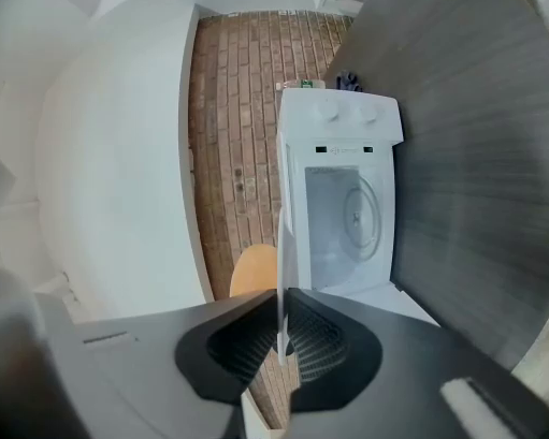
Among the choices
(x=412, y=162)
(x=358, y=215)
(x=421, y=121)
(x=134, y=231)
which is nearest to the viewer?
(x=421, y=121)

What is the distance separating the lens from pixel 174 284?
2.405 feet

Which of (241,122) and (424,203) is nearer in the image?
(424,203)

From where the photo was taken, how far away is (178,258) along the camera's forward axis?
2.311 feet

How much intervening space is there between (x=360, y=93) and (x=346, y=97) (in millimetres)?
37

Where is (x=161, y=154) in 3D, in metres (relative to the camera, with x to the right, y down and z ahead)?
(-0.503, -0.283, 0.610)

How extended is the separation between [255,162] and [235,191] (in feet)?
0.564

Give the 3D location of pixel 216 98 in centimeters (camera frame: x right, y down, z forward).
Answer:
(-30.7, -61.6, 68.6)

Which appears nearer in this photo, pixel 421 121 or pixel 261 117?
pixel 421 121

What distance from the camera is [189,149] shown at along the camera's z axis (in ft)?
2.406

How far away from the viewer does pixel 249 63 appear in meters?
0.644

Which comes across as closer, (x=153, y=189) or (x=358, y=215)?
(x=358, y=215)

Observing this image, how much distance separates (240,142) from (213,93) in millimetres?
313

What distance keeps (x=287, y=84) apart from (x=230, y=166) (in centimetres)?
48.6

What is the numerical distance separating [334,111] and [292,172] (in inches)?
5.28

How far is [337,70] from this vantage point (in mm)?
456

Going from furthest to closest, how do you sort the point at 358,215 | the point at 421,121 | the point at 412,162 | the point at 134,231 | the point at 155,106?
1. the point at 134,231
2. the point at 155,106
3. the point at 358,215
4. the point at 412,162
5. the point at 421,121

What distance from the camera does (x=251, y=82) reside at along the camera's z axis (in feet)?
2.198

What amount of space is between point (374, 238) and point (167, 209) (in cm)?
79.0

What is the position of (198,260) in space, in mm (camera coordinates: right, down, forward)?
(-369, 199, 742)

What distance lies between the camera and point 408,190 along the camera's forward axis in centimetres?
28.4

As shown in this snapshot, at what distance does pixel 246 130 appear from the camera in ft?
2.383

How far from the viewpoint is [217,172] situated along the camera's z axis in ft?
2.516
